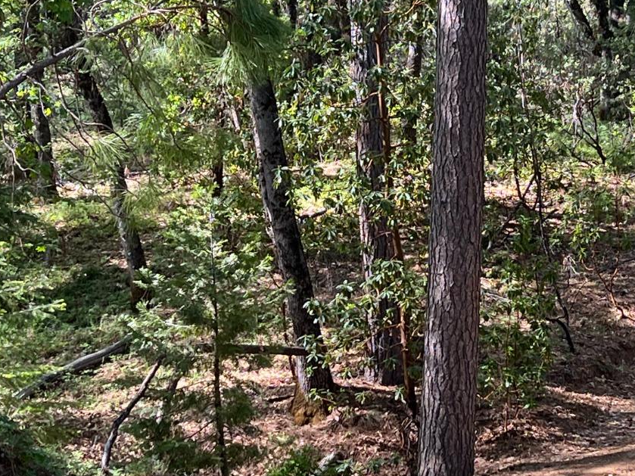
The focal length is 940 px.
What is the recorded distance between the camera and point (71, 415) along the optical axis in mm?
11830

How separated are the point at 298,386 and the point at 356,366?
0.85 meters

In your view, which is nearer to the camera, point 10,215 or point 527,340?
point 527,340

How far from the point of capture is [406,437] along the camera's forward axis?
379 inches

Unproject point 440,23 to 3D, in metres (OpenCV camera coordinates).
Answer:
(1.08, -1.88, 8.36)

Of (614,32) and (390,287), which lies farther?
(614,32)

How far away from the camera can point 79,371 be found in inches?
506

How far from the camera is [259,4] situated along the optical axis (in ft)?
23.0

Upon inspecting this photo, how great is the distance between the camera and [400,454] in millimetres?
9834

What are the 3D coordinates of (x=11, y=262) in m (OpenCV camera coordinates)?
(-4.44, 0.38, 14.06)

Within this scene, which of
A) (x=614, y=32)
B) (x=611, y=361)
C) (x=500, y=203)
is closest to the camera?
(x=611, y=361)

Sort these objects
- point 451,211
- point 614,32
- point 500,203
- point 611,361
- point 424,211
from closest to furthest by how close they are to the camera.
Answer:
point 451,211 → point 424,211 → point 611,361 → point 500,203 → point 614,32

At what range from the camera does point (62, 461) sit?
6955 millimetres

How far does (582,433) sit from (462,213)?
345 centimetres

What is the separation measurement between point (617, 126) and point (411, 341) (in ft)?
28.5

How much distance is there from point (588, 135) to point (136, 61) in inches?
415

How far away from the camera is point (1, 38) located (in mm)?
11218

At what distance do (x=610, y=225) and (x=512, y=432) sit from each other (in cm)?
670

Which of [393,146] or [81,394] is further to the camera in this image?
[81,394]

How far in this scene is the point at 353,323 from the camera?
9.20 meters

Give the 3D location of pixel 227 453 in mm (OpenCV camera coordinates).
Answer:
(-776, 1858, 8051)

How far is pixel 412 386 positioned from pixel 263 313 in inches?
83.9

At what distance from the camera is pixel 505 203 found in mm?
15747
